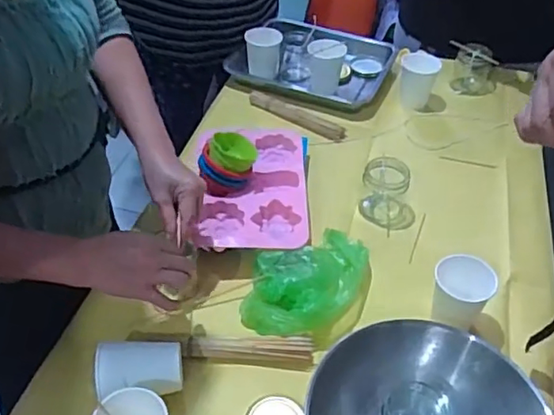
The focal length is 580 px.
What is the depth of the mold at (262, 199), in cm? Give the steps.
Edges: (254, 128), (254, 248)
Physical span ≈ 17.7 cm
Span in the image = 248 - 128 = 120 px
Distance from the camera = focal length · physical span / span in the image = 580 · 17.7 / 120 = 85.5 cm
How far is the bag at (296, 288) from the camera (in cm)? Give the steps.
Edges: (239, 309), (369, 262)
Physical span ≈ 18.3 cm
Span in the image = √((369 - 239)² + (309 - 262)²) = 138 px
Distance from the camera = focal length · physical span / span in the image = 580 · 18.3 / 138 = 76.9 cm
